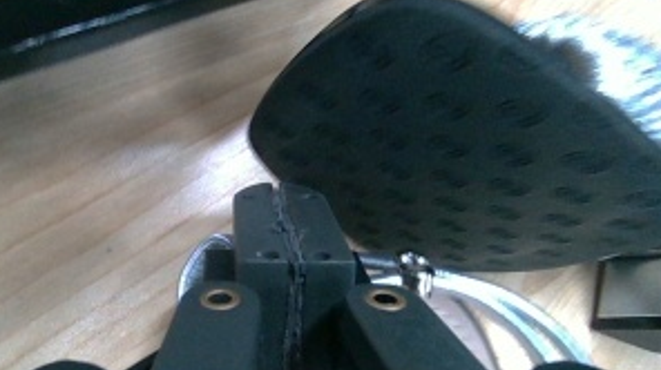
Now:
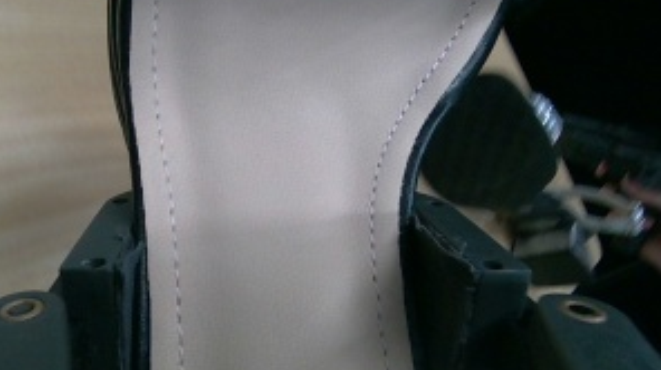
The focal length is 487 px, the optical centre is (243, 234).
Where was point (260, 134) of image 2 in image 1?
out of view
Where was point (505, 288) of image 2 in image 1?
on the gripper
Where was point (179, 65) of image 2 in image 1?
out of view
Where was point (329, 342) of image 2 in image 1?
out of view
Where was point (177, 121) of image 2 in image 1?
out of view
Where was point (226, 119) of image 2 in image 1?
out of view
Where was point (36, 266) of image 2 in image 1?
out of view
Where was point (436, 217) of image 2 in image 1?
on the gripper
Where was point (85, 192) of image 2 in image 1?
out of view
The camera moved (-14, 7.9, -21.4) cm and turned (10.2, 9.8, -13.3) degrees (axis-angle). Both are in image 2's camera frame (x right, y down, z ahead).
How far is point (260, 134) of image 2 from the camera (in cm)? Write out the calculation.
Same point in image 1: out of view, so can't triangulate
Depth: about 9.2 cm
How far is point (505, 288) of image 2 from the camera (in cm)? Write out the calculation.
Same point in image 1: it moves with the camera, so can't triangulate
Depth: about 7.3 cm
